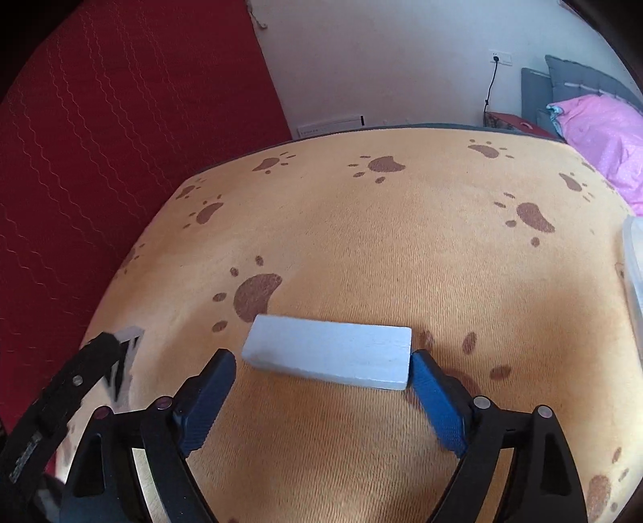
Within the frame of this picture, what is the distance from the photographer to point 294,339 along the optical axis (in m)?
0.132

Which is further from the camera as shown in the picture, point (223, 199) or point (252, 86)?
point (252, 86)

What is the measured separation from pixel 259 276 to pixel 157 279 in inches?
5.49

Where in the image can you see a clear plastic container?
(634, 274)

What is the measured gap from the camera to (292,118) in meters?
1.251

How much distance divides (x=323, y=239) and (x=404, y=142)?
8.02 inches

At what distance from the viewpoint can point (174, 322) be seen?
18.4 centimetres

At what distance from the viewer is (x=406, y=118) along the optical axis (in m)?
1.166

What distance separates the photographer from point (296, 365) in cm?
12.3

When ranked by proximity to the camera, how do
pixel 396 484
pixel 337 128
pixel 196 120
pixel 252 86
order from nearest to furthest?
pixel 396 484
pixel 196 120
pixel 252 86
pixel 337 128

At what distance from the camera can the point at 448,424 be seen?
0.226 ft

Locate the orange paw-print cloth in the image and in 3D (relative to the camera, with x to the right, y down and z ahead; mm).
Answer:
(361, 225), at (32, -48, 196)

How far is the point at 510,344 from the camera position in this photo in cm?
11.0

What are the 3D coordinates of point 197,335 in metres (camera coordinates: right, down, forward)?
(-0.095, 0.039, 0.169)

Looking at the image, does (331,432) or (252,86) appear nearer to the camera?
(331,432)

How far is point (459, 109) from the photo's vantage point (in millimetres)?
1030

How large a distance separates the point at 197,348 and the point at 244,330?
42 millimetres

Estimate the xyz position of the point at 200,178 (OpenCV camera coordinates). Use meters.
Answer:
(-0.229, -0.197, 0.395)

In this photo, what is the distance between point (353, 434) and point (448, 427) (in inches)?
2.15

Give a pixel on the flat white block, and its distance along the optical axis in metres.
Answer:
(330, 355), 0.122 metres
